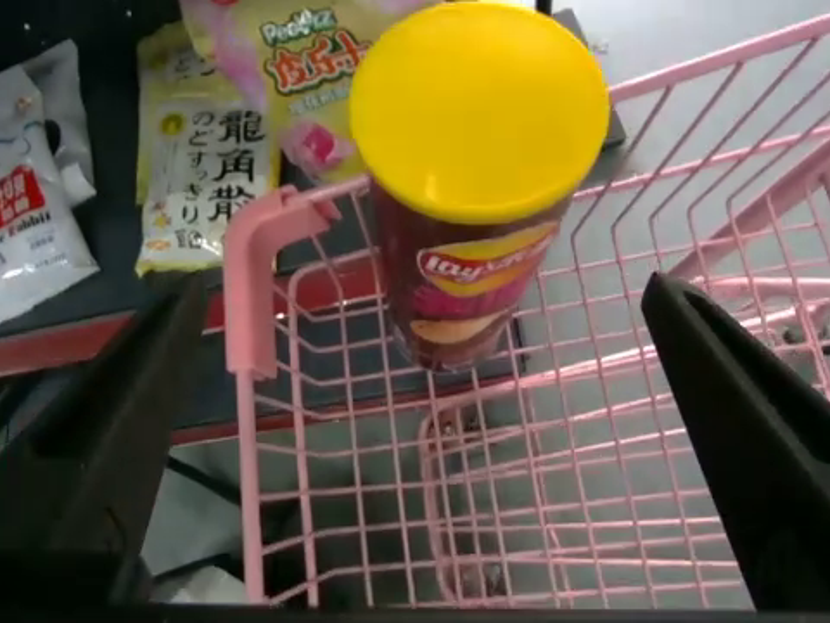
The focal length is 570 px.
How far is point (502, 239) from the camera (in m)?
0.16
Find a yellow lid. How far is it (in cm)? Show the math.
Location: (478, 92)
Edge pixels: (350, 113), (609, 113)
Span in the image = 609 - 350 = 259 px
Real span ≈ 6.7 cm
Depth = focal length * real span / span in the image = 570 * 6.7 / 259 = 14.7 cm
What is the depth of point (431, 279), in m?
0.20
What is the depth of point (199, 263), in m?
0.49
